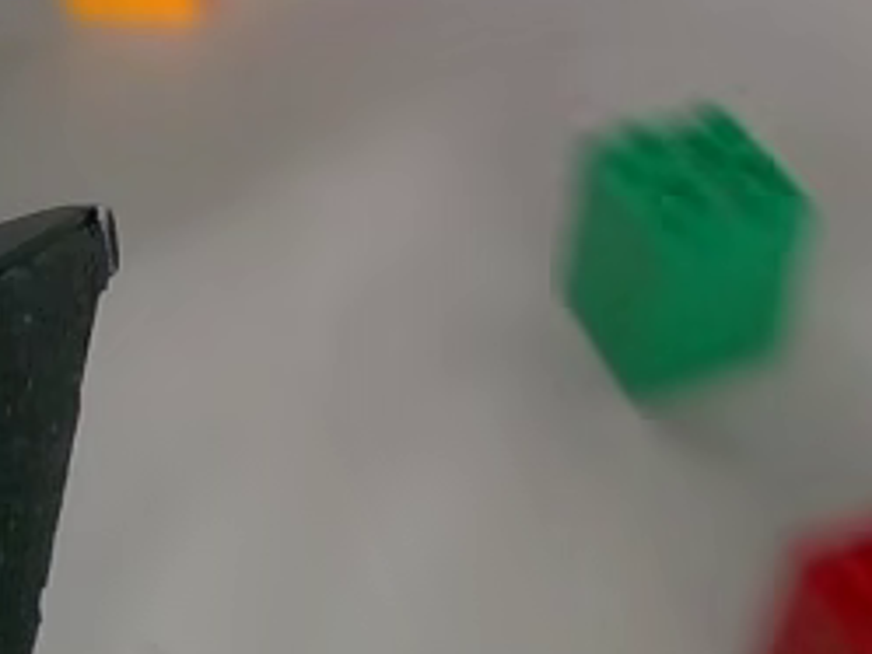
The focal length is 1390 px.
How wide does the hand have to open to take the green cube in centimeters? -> Just about 4.7 cm.
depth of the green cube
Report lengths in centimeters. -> Around 23.0 cm.
